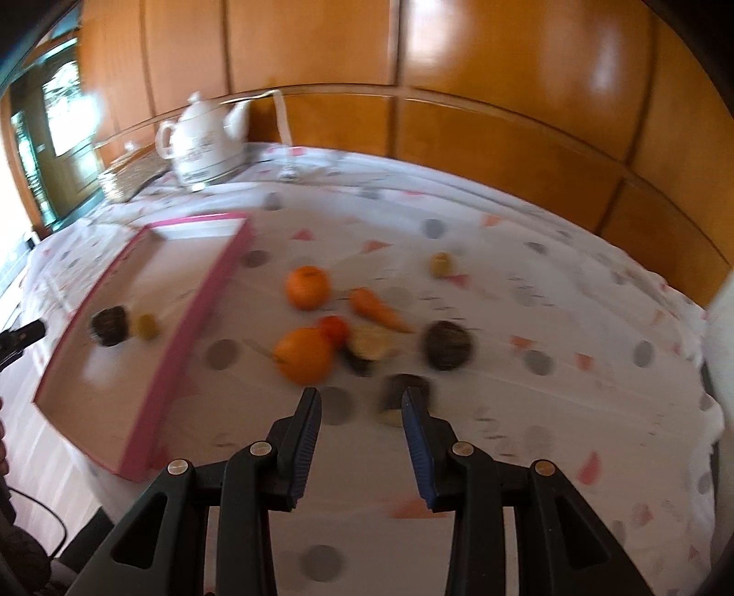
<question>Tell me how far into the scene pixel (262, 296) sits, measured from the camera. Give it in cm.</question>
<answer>I'd estimate 26.3cm.</answer>
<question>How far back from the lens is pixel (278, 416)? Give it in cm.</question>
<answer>The depth is 19.1cm.</answer>
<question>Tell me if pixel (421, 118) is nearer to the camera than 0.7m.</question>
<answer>yes</answer>
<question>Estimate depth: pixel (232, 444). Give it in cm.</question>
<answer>Approximately 17.3cm.</answer>
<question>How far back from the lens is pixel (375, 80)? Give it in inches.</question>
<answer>Pixel (375, 80) sits about 13.3in away.</answer>
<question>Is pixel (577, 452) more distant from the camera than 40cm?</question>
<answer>no</answer>
